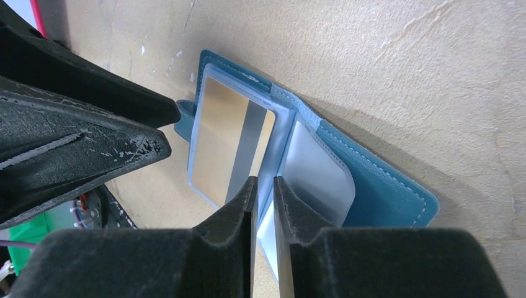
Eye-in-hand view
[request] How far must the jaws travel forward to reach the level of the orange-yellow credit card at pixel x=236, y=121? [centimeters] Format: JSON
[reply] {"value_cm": 3.0}
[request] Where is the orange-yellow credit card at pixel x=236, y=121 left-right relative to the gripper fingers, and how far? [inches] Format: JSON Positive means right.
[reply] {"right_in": -0.6}
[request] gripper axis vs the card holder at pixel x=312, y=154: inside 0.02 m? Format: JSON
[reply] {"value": false}
